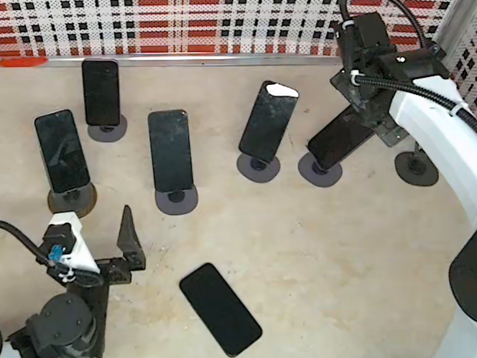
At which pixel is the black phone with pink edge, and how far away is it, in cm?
(271, 114), 97.0 cm
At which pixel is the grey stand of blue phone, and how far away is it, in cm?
(312, 172), 103.4 cm
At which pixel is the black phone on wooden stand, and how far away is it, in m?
(59, 136), 0.918 m
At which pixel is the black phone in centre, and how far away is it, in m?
(171, 155), 0.938 m
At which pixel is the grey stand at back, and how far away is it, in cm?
(105, 132), 110.5 cm
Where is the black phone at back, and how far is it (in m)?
(101, 79), 1.011 m
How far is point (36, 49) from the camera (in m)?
1.267
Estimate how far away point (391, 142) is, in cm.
79.3
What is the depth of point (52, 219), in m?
0.662
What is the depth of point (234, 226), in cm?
97.3
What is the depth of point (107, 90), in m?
1.013
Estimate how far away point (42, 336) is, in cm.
57.8
